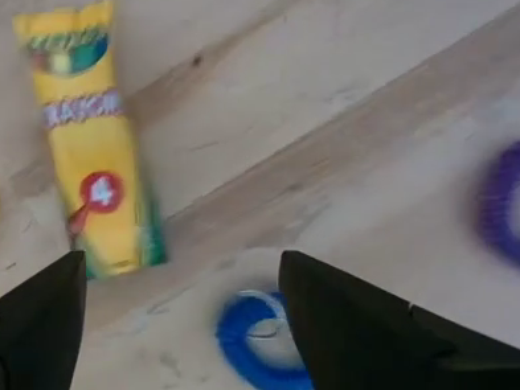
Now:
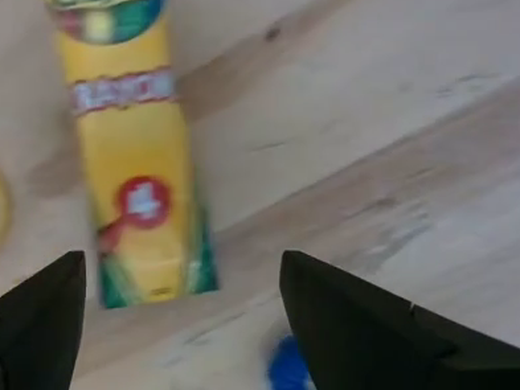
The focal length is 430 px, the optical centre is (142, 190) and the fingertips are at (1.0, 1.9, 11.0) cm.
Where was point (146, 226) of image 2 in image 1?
[105, 211]
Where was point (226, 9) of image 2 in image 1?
[160, 44]
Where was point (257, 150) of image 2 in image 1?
[193, 150]
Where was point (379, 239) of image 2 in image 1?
[294, 216]
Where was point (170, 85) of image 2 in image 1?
[117, 101]
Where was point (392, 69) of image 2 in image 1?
[291, 82]
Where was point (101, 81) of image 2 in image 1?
[64, 102]
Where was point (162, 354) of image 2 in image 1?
[129, 322]
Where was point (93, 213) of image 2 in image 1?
[64, 204]
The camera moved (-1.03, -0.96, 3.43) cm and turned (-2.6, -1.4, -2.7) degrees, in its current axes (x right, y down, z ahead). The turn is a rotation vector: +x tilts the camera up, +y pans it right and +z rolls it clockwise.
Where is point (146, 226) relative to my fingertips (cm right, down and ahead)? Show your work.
Same point in image 1: (105, 211)
Lens distortion: small
With the camera's turn undone = (105, 211) rotated by (2.6, 1.4, 2.7) degrees = (115, 190)
Shift in y = 190 - 226 = -36 px
Pixels from centre = 190 - 190 = 0 px
Depth = (focal length * move down - pixels from centre * move ahead) / shift = (430 * (-0.96) - 0 * 3.43) / (-36) = (-412.8 - 0) / (-36) = -412.8 / (-36) = 11.5 cm
Right of the camera = (x - centre x) * depth / focal length = (146 - 142) * 11.5 / 430 = 0.1 cm
Down from the camera = (y - centre y) * depth / focal length = (226 - 190) * 11.5 / 430 = 1.0 cm
Offset = (right, down, depth) - fingertips = (0.1, 1.0, 11.5) - (1.0, 1.9, 11.0) = (-0.9, -0.9, 0.5) cm
Between the fingers? maybe
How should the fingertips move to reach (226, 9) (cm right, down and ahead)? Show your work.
Same point in image 1: (160, 44)
Lens distortion: small
With the camera's turn undone = (160, 44) rotated by (2.6, 1.4, 2.7) degrees = (178, 23)
Shift in x = 178 - 226 = -48 px
Pixels from centre = 178 - 142 = 36 px
Depth = (focal length * move right - pixels from centre * move ahead) / shift = (430 * (-1.03) - 36 * 3.43) / (-48) = (-442.9 - 123.48) / (-48) = -566.38 / (-48) = 11.8 cm
Right of the camera = (x - centre x) * depth / focal length = (226 - 142) * 11.8 / 430 = 2.3 cm
Down from the camera = (y - centre y) * depth / focal length = (9 - 190) * 11.8 / 430 = -5.0 cm
Offset = (right, down, depth) - fingertips = (2.3, -5.0, 11.8) - (1.0, 1.9, 11.0) = (1.3, -6.9, 0.8) cm
Between the fingers? no
